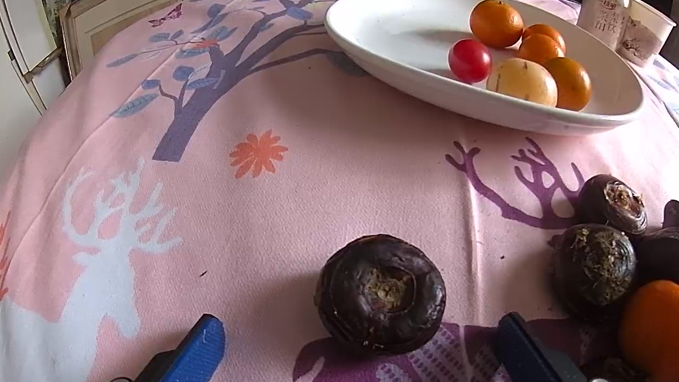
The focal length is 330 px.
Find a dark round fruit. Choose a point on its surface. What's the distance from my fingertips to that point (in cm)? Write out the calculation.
Where the fingertips would meet: at (358, 312), depth ≈ 13.1 cm
Dark round fruit: at (379, 291), depth ≈ 9.8 cm
Ahead = object depth − fingertip depth = 9.8 − 13.1 = -3.3 cm
Right of the fingertips ≈ 0.6 cm
Down from the fingertips ≈ -1.5 cm
Distance = √(ahead² + right² + down²) = √((-3.3)² + 0.6² + (-1.5)²) = 3.7 cm
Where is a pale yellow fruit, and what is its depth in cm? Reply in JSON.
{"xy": [516, 78], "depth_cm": 14.1}
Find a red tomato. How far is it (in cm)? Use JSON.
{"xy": [468, 56], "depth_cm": 17.5}
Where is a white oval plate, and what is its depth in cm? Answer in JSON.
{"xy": [400, 31], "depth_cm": 24.5}
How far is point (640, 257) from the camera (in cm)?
10.2
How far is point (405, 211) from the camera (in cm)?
14.1
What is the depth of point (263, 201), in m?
0.145
